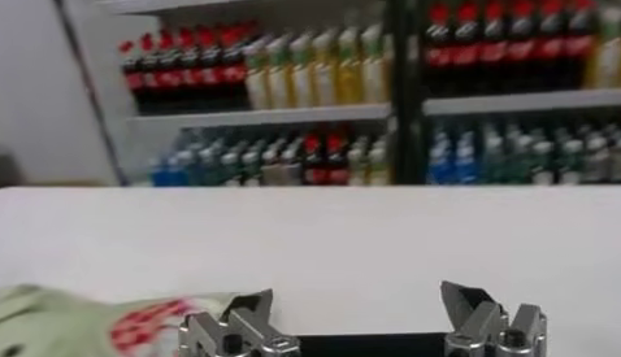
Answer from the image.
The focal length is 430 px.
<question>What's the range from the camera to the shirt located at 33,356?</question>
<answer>37.7 cm.</answer>
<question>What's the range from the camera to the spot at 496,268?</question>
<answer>39.5 cm.</answer>
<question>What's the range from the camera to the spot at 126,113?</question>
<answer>155.4 cm.</answer>
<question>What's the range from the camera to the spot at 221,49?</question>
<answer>136.0 cm.</answer>
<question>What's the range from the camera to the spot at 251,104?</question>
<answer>139.4 cm.</answer>
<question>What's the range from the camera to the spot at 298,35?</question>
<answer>142.8 cm.</answer>
